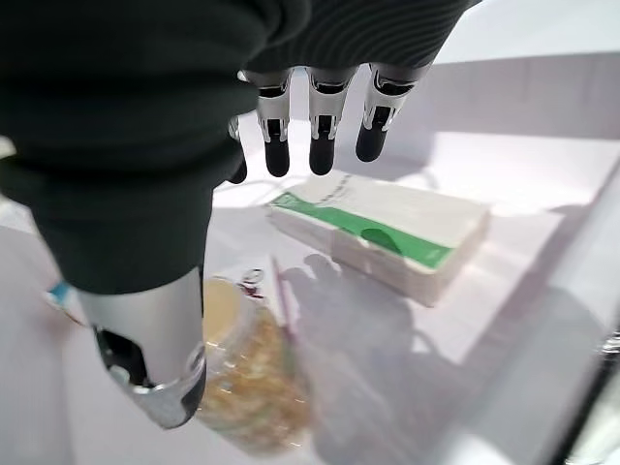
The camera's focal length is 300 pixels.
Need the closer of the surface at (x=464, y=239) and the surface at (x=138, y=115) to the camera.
The surface at (x=138, y=115)

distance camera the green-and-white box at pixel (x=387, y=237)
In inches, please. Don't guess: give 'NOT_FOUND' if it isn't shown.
9.2 in

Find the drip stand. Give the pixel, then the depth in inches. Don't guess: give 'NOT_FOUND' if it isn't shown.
NOT_FOUND

